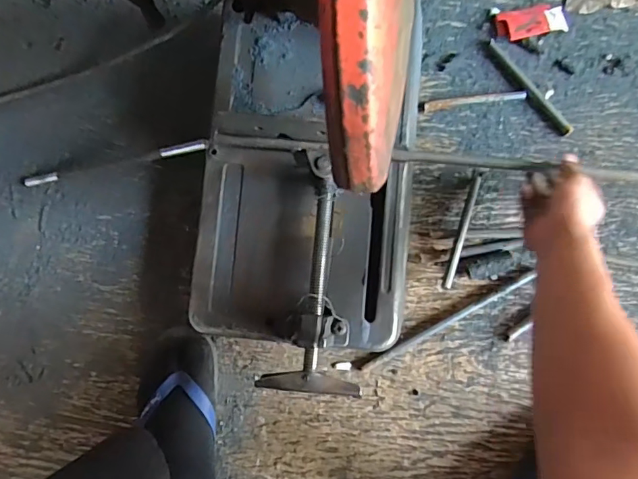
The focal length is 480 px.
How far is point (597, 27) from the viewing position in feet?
2.059

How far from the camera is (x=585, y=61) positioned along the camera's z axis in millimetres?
622

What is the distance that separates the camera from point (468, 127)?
24.97 inches

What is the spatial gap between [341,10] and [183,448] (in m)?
0.537

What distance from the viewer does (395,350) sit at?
59.5cm

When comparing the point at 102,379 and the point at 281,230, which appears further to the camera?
the point at 102,379

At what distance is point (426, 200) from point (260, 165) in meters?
0.218

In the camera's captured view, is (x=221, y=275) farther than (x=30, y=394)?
No

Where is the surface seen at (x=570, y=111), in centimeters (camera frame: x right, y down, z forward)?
(32.2, -16.3, 61.7)

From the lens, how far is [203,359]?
60.4 centimetres

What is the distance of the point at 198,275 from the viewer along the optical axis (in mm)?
586

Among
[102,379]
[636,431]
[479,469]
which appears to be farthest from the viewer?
[102,379]

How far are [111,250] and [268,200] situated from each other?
258 millimetres

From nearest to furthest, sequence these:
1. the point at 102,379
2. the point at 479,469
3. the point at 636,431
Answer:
the point at 636,431
the point at 479,469
the point at 102,379

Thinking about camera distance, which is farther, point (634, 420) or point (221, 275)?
point (221, 275)

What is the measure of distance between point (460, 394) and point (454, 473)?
0.315ft

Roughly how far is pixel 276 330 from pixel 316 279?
3.26 inches

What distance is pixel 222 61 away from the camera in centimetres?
61.7

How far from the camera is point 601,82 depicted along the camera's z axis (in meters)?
0.616

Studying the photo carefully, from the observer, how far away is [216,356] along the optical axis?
2.070 feet

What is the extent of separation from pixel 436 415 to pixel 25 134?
0.697 m

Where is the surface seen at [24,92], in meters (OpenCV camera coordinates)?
(-0.433, -0.215, 0.723)

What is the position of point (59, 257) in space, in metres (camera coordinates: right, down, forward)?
(-0.367, 0.027, 0.681)
